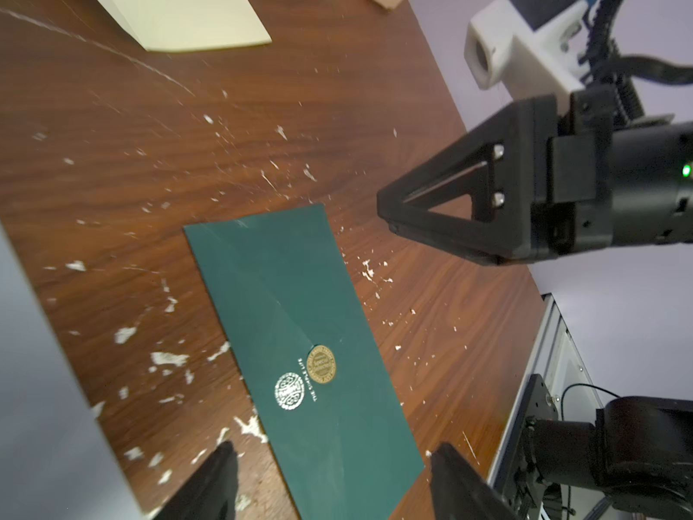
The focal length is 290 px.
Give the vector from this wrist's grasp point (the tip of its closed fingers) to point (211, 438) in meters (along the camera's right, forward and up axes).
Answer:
(-0.066, 0.052, -0.030)

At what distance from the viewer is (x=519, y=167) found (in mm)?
139

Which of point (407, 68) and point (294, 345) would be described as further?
point (407, 68)

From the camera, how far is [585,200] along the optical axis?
12.8 cm

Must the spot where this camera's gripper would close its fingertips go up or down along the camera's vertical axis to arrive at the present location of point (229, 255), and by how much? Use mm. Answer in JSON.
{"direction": "up", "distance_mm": 60}

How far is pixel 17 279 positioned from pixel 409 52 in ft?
1.61

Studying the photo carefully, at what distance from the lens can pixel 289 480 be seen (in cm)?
16.2

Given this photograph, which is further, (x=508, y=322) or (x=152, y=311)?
(x=508, y=322)

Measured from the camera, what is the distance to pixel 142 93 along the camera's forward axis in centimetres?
17.3

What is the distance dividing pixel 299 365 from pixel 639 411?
0.32 meters

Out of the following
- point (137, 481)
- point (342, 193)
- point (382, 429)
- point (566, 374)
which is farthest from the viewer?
point (566, 374)

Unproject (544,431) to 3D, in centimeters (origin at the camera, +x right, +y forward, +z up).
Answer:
(22.5, 33.0, -18.3)

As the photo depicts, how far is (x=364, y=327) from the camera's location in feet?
0.77

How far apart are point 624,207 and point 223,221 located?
0.668 feet

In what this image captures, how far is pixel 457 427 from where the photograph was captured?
27.9 cm

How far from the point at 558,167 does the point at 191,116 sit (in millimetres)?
205

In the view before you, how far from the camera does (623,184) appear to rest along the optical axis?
131 millimetres

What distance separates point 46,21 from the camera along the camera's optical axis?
15.2 cm

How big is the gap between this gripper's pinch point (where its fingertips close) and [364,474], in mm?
135

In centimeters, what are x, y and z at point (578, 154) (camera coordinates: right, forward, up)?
(9.6, 13.0, 4.1)

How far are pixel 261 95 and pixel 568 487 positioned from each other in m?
0.48

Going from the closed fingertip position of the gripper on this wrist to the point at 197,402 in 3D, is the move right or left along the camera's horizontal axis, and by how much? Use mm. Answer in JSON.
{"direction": "left", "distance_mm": 73}

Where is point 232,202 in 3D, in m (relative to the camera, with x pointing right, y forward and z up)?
(-0.076, 0.191, 0.034)

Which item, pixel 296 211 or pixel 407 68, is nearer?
pixel 296 211

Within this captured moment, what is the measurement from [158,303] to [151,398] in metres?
0.04

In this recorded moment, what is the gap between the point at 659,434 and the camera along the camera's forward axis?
0.842ft

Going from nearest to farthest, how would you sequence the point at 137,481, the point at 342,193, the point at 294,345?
1. the point at 137,481
2. the point at 294,345
3. the point at 342,193
